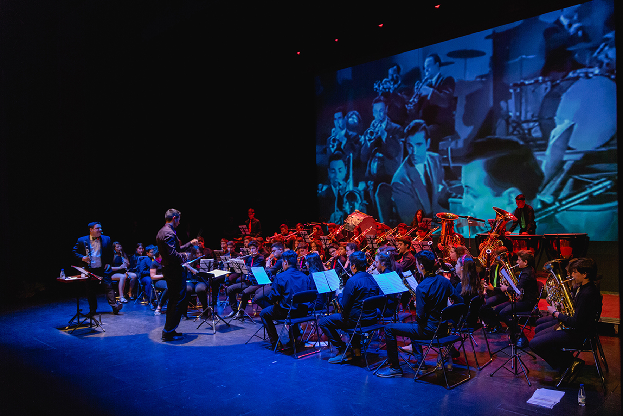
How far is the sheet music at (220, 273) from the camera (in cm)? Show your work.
Edge pixels: (206, 272), (230, 272)
Real size ≈ 40.6 cm
Apparent size = 230 − 206 = 24 px
Focal length ≈ 430 px
Depth = focal length × real size ÷ apparent size = 430 × 40.6 ÷ 24 = 727.4 cm
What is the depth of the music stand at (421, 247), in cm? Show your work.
Edge pixels: (411, 241), (432, 251)
Real size ≈ 41.6 cm
Apparent size = √((432 − 411)² + (251 − 241)²) = 23 px
Depth = focal length × real size ÷ apparent size = 430 × 41.6 ÷ 23 = 777.7 cm
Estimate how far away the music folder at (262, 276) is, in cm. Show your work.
Edge pixels: (251, 267), (271, 282)
Real size ≈ 37.6 cm
Apparent size = √((271 − 251)² + (282 − 267)²) = 25 px
Depth = focal length × real size ÷ apparent size = 430 × 37.6 ÷ 25 = 646.7 cm
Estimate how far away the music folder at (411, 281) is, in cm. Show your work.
Edge pixels: (403, 272), (414, 291)
Real size ≈ 29.5 cm
Apparent size = √((414 − 403)² + (291 − 272)²) = 22 px
Depth = focal length × real size ÷ apparent size = 430 × 29.5 ÷ 22 = 576.6 cm
